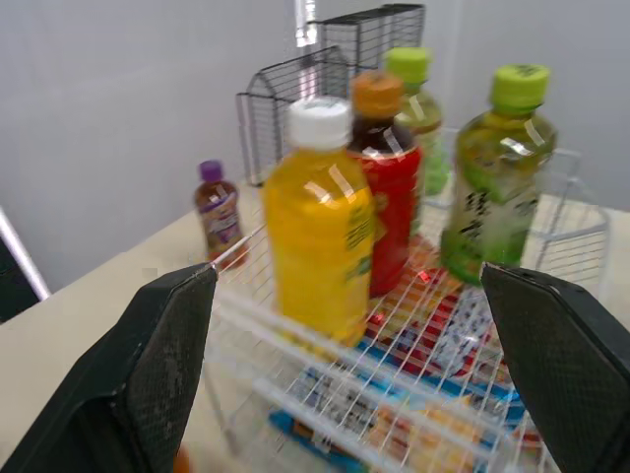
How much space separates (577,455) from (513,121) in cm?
20.9

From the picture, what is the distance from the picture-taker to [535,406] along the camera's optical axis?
3.11 inches

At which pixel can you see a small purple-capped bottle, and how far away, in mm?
(219, 212), 509 mm

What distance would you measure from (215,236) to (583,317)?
499 millimetres

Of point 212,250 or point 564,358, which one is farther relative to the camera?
point 212,250

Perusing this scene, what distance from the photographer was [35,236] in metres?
0.658

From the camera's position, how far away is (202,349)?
0.091 metres

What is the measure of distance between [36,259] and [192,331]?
29.46 inches

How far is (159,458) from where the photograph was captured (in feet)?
0.220

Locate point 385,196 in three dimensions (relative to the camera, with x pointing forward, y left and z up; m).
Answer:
(0.238, -0.042, 0.026)

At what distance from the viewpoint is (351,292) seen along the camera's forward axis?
0.223 meters

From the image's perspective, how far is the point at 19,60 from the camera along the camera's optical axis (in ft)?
1.823

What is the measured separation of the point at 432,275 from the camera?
34.9cm

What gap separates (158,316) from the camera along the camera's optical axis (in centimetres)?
6.8

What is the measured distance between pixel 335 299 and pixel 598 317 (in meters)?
0.159

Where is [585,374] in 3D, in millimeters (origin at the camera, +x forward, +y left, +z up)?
(65, -45, -23)

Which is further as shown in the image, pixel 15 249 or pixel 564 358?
pixel 15 249

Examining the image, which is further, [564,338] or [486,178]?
[486,178]
